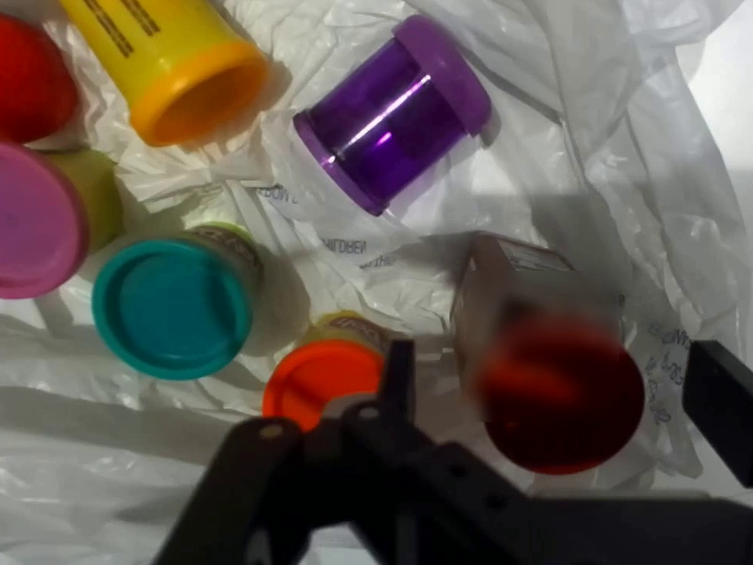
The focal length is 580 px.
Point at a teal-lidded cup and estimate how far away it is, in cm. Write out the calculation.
Position in the image: (177, 285)
Opposite edges: (163, 238), (201, 377)
Apparent size = sqrt((201 - 163)^2 + (377 - 238)^2) = 144 px
Physical size ≈ 4.9 cm
Depth = focal length * physical size / apparent size = 580 * 4.9 / 144 = 19.7 cm
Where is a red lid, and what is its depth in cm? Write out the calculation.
Position in the image: (560, 379)
Opposite edges: (483, 410), (640, 375)
Apparent size = sqrt((640 - 483)^2 + (410 - 375)^2) = 161 px
Physical size ≈ 4.2 cm
Depth = focal length * physical size / apparent size = 580 * 4.2 / 161 = 15.1 cm
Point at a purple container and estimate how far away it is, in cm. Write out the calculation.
Position in the image: (407, 104)
Opposite edges: (326, 172), (464, 58)
Apparent size = sqrt((464 - 326)^2 + (172 - 58)^2) = 179 px
Physical size ≈ 5.8 cm
Depth = focal length * physical size / apparent size = 580 * 5.8 / 179 = 18.8 cm
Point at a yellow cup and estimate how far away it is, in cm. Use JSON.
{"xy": [187, 71], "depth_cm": 17.7}
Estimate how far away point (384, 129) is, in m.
0.193
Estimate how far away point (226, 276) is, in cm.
19.1
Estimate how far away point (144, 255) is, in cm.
18.7
